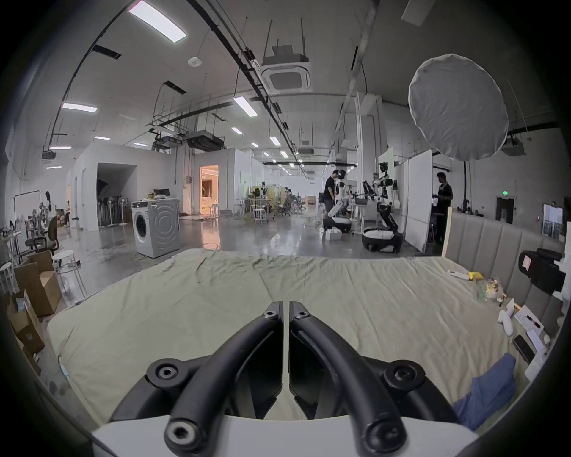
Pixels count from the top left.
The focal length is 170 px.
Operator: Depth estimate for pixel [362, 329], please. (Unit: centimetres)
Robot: Its depth is about 41.8 cm.
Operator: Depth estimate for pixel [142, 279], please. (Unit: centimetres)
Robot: Its depth is about 61.8 cm.
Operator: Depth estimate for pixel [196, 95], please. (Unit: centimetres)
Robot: Its depth is about 402.9 cm.
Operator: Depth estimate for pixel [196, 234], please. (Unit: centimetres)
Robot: Its depth is about 379.8 cm.
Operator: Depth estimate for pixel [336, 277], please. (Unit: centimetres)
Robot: Its depth is about 78.1 cm.
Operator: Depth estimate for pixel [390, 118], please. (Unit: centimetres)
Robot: Its depth is about 524.9 cm.
